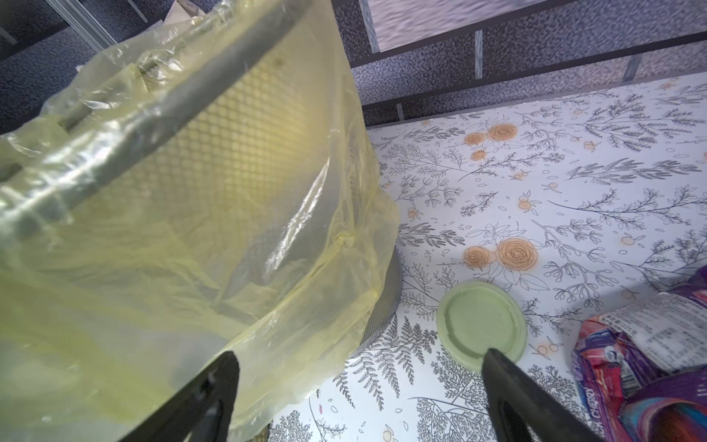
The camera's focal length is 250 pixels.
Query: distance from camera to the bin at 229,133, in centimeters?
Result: 8.4 centimeters
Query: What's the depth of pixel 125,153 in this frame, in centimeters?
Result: 7.1 centimeters
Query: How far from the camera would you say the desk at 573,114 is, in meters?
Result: 0.358 meters
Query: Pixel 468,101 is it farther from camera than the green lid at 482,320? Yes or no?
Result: Yes
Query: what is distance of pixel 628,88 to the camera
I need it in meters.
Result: 0.350 meters
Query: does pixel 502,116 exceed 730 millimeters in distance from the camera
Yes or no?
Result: No
